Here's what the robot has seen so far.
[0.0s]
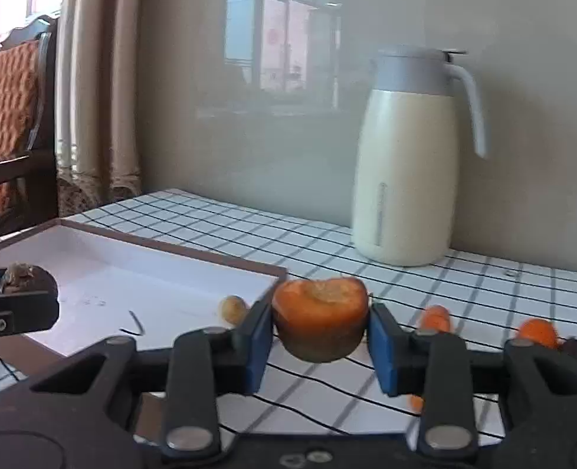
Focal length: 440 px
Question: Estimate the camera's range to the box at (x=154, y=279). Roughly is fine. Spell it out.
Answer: Nineteen inches

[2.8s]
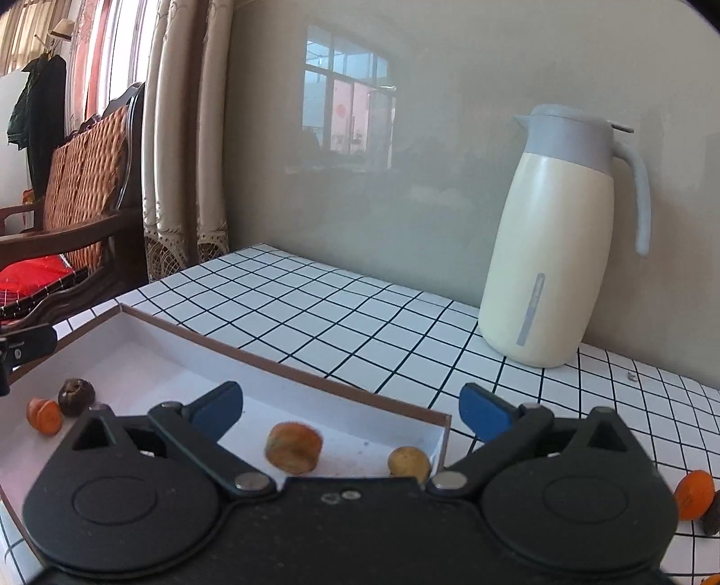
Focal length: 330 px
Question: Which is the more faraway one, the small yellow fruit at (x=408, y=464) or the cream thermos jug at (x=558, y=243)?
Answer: The cream thermos jug

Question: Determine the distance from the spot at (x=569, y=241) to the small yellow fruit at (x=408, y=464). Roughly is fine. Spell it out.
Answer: Ten inches

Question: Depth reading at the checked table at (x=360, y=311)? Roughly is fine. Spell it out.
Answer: Seventeen inches

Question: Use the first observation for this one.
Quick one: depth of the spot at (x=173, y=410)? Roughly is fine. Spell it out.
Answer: Three inches

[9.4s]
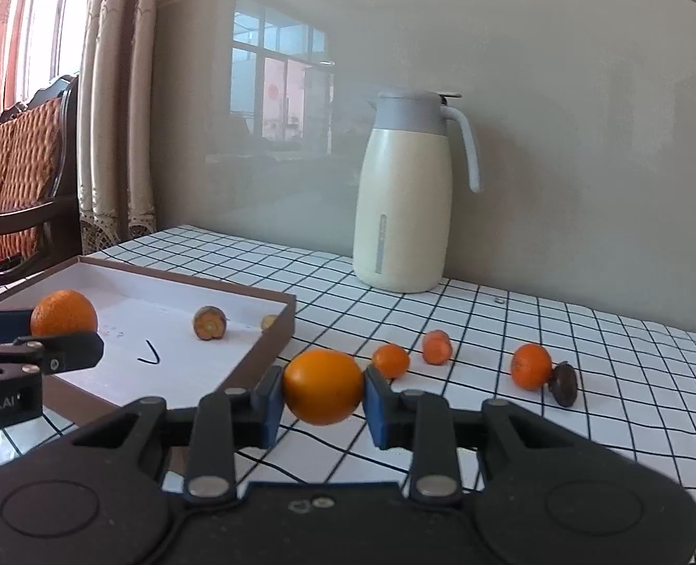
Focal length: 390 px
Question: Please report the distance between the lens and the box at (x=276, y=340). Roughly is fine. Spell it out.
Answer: Fourteen inches

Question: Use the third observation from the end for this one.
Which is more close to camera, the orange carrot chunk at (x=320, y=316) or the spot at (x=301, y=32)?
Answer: The orange carrot chunk at (x=320, y=316)

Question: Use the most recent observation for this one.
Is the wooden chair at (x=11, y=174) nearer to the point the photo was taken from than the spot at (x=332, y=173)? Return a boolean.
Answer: False

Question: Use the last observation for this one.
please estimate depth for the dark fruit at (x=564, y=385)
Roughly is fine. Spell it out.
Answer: Twelve inches

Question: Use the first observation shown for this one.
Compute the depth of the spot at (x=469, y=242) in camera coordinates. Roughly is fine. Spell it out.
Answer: Twenty-four inches

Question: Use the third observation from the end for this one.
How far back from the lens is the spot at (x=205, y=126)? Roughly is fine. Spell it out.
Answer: Thirty-three inches

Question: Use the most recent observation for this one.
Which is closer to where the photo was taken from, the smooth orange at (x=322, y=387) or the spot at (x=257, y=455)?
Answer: The smooth orange at (x=322, y=387)

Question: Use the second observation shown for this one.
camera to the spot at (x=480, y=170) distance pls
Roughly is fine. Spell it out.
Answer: Sixteen inches

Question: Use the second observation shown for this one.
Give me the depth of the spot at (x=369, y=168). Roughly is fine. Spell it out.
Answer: Nineteen inches

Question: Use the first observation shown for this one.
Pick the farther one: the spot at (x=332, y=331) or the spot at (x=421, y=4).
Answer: The spot at (x=421, y=4)

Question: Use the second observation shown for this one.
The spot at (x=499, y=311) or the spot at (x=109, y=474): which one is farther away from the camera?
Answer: The spot at (x=499, y=311)

